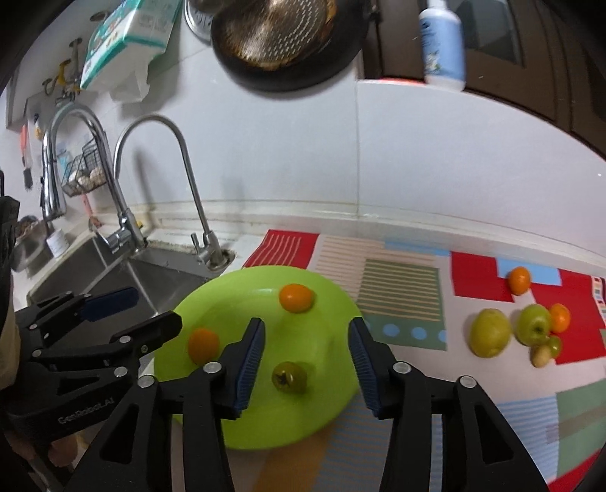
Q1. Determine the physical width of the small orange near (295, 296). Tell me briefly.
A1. Around 3.8 cm across.

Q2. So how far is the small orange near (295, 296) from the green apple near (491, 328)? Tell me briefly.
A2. The distance is about 20.7 cm.

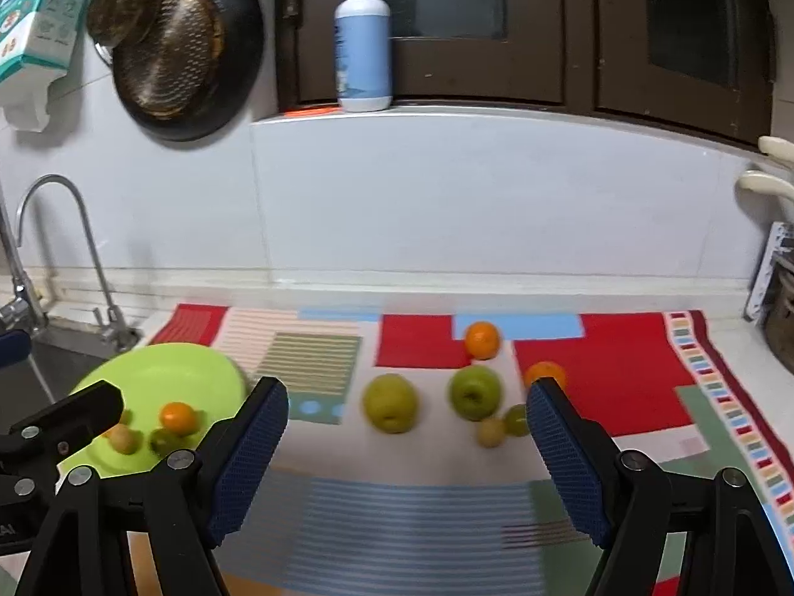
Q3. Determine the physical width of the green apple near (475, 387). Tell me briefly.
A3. Around 4.5 cm across.

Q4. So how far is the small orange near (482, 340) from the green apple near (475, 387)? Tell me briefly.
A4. The distance is about 8.8 cm.

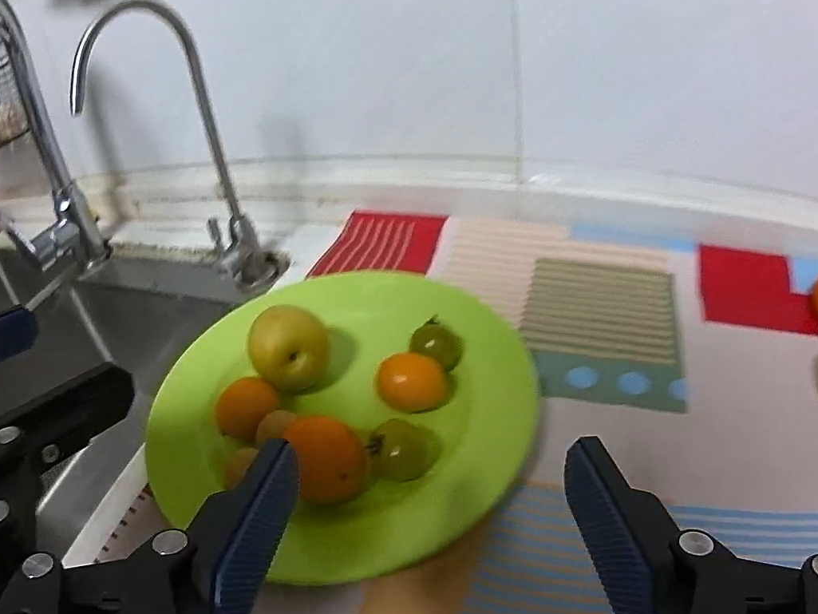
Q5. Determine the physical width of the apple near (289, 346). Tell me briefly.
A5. Around 4.6 cm across.

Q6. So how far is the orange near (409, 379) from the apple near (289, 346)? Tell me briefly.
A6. The distance is about 6.8 cm.

